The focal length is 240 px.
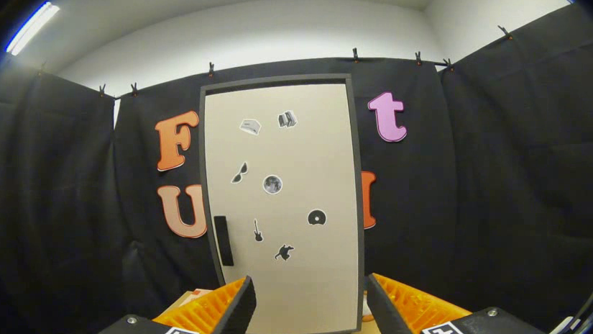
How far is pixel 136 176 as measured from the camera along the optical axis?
1086mm

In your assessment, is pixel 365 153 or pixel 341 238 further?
pixel 365 153

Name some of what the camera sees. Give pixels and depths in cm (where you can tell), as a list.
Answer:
- shoe cabinet (354,201): 48.5 cm
- dark vertical handle (224,240): 47.5 cm
- black cloth wall (515,187)

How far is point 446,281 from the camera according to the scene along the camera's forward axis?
1.025 metres

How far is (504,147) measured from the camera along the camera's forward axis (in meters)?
0.805

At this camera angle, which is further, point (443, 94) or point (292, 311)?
point (443, 94)

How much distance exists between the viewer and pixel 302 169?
0.490 m

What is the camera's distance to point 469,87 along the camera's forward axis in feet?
3.245

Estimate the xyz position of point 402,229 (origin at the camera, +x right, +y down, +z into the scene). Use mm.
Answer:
(540, 361, 1082)

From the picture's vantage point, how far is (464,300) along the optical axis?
86.4 centimetres

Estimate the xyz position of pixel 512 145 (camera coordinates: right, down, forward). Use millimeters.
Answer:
(1005, -142, 754)

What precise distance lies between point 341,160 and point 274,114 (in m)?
0.183

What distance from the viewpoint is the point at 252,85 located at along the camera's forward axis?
0.506m

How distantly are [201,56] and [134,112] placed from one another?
2.001 feet

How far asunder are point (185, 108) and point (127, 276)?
3.561ft

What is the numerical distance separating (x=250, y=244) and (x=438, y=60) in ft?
6.093

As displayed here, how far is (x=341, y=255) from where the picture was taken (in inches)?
18.85

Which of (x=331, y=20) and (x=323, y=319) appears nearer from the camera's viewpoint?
(x=323, y=319)
